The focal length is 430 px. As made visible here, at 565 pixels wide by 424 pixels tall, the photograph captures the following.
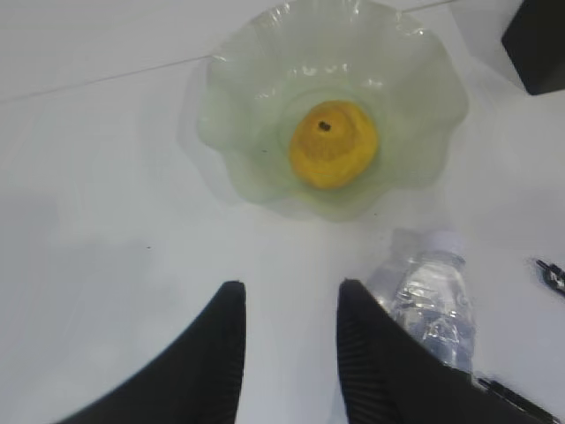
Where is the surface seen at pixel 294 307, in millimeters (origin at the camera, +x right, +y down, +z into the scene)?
(9, 88, 347)

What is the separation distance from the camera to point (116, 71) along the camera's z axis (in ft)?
1.475

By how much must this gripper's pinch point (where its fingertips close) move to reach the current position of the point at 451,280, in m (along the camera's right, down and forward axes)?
(0.114, 0.026, 0.181)

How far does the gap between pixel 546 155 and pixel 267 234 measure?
0.838ft

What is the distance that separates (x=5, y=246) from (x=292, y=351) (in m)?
0.263

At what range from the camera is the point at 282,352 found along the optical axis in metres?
0.334

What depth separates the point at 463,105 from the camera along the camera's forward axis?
1.143ft

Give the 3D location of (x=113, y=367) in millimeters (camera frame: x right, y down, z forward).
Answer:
(-130, 131, 337)

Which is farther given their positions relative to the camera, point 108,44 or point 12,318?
point 108,44

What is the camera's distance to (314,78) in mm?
424

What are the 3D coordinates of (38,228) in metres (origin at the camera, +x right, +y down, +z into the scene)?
(-0.215, 0.027, 0.386)

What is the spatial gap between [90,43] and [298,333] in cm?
36.8

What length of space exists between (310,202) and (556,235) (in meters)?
0.202

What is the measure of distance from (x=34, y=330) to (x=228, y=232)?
0.562ft

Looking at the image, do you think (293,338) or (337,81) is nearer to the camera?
(293,338)

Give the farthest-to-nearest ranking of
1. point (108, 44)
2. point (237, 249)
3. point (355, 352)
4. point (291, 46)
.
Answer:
point (108, 44) → point (291, 46) → point (237, 249) → point (355, 352)

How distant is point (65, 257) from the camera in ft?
1.226

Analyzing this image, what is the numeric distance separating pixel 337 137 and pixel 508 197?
0.170m

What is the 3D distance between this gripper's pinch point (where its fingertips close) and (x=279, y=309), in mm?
233

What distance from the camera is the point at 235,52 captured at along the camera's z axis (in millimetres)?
386

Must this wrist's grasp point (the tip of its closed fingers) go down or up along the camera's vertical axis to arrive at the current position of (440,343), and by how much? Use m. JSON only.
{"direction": "down", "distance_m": 0.061}

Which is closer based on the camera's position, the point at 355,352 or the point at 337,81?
the point at 355,352

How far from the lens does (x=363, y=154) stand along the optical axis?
1.128 ft

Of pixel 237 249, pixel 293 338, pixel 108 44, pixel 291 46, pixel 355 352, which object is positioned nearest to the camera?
pixel 355 352

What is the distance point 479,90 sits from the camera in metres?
0.417

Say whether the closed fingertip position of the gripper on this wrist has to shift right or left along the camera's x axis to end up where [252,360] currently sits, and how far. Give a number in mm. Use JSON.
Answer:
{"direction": "left", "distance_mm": 25}

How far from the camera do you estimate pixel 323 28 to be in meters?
0.405
